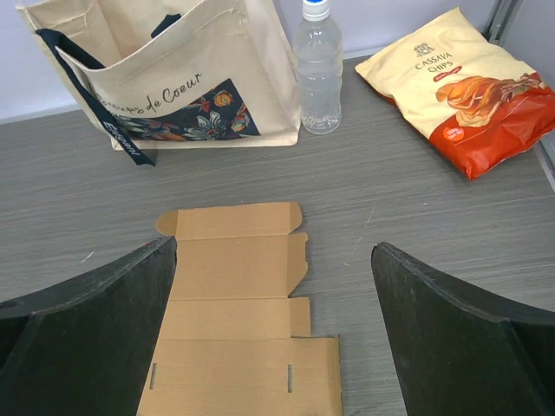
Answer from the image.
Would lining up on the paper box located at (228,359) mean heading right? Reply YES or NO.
NO.

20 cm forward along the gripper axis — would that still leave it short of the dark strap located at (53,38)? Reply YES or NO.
YES.

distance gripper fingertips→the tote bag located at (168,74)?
31 cm.

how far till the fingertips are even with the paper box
4 cm.

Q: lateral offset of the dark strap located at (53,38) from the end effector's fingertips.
24 cm left.

